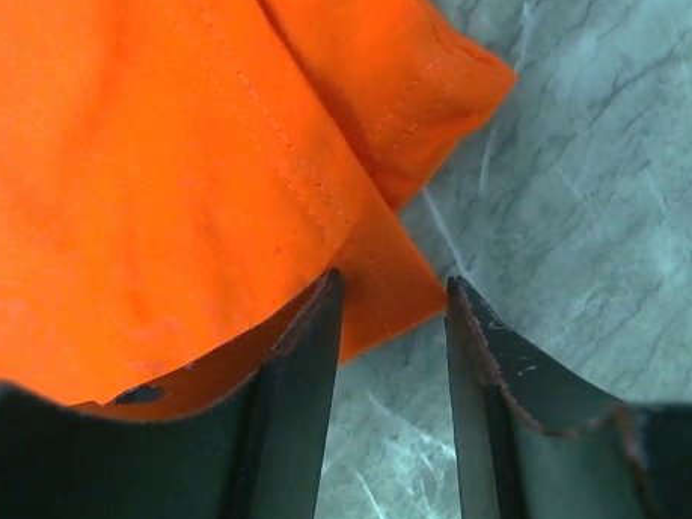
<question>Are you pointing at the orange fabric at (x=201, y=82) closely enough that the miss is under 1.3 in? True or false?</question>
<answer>False.</answer>
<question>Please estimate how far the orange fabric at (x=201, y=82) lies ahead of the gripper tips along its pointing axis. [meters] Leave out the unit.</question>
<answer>0.028</answer>
